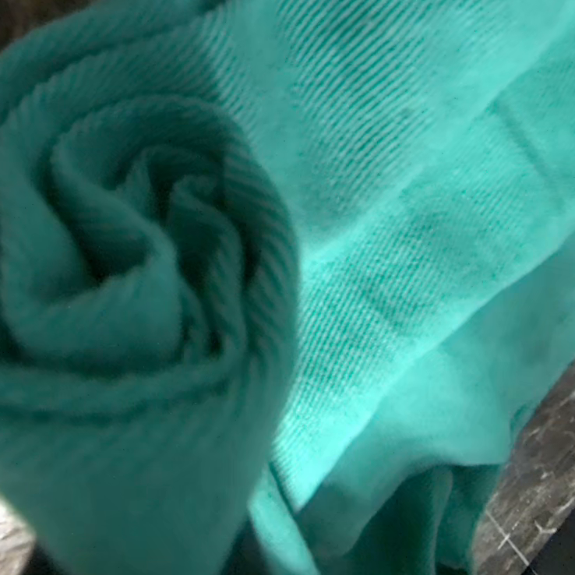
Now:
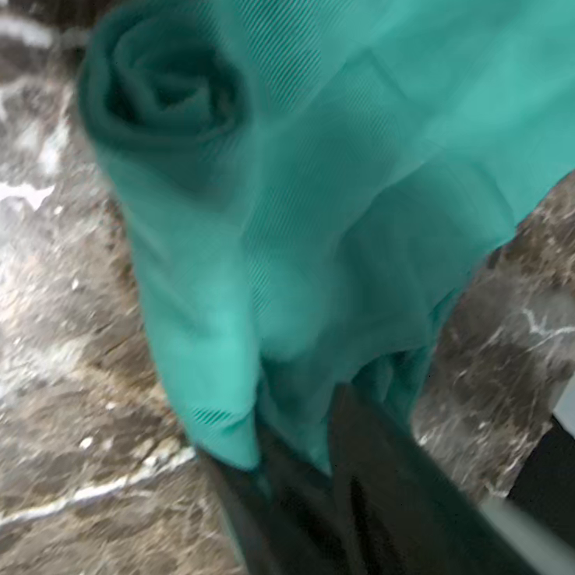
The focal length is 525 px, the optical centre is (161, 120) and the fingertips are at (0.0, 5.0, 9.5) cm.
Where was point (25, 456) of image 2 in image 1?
out of view
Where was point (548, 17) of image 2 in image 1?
out of view
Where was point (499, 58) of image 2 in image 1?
out of view
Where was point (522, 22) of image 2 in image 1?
out of view
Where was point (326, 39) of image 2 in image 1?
[446, 91]
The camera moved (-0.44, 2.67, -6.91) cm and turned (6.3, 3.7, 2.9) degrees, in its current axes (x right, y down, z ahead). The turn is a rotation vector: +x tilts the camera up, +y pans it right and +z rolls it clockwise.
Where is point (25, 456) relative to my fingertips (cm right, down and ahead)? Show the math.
In image 1: out of view, so can't triangulate
Estimated depth ≈ 18.9 cm
Right of the camera ≈ -4.9 cm
Down from the camera ≈ 11.3 cm
Offset = (right, down, depth) - fingertips = (-4.9, 11.3, 18.9) - (0.0, 5.0, 9.5) = (-4.9, 6.3, 9.4) cm
Between the fingers? no
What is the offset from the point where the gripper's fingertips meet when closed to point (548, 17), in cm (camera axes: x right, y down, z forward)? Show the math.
In image 1: out of view, so can't triangulate
Estimated depth ≈ 23.4 cm
Right of the camera ≈ 17.3 cm
Down from the camera ≈ -4.3 cm
Offset = (right, down, depth) - fingertips = (17.3, -4.3, 23.4) - (0.0, 5.0, 9.5) = (17.3, -9.3, 13.9) cm
Between the fingers? no
